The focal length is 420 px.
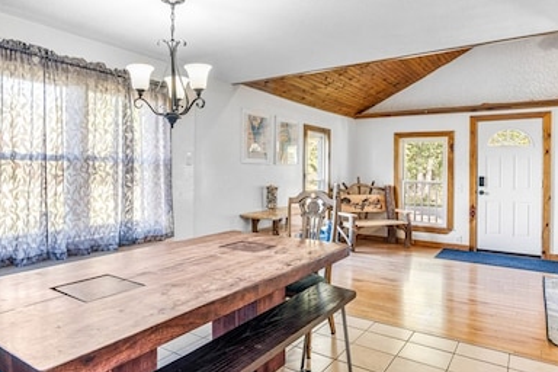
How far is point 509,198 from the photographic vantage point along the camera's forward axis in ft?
22.1

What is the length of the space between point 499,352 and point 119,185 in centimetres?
299

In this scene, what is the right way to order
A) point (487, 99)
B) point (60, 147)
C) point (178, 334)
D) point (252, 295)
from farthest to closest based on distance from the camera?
point (487, 99) > point (60, 147) > point (252, 295) > point (178, 334)

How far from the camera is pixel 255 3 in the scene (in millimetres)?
2578

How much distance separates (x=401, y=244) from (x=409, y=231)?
36 cm

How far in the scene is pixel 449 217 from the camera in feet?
23.4

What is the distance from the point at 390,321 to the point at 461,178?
4.11m

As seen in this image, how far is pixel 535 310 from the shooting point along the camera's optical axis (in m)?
4.07

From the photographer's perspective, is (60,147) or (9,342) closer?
(9,342)

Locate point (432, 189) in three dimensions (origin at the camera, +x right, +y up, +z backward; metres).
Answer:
(2.45, -0.09, -7.34)

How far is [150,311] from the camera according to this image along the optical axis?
1340mm

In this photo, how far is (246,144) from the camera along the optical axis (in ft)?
16.2

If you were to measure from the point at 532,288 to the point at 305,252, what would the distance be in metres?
3.53

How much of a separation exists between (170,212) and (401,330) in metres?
2.13

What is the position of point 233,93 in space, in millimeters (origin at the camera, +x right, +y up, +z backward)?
(-526, 999, -4651)

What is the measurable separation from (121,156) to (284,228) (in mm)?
2791

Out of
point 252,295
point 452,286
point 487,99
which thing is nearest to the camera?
point 252,295

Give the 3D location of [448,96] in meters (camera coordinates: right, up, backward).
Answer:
(2.55, 1.35, -7.08)

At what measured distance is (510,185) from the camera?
673 centimetres

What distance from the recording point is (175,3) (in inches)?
97.8

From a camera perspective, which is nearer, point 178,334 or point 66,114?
point 178,334

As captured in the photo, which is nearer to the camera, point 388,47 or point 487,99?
point 388,47

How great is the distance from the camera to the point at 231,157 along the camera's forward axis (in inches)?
183
